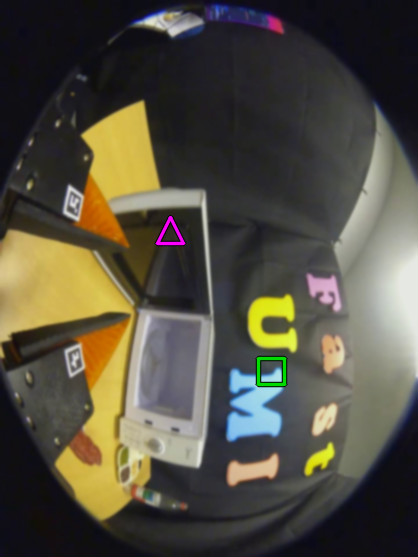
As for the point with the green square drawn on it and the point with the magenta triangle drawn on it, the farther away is the point with the green square drawn on it.
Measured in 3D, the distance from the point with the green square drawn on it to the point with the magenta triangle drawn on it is 855 mm.
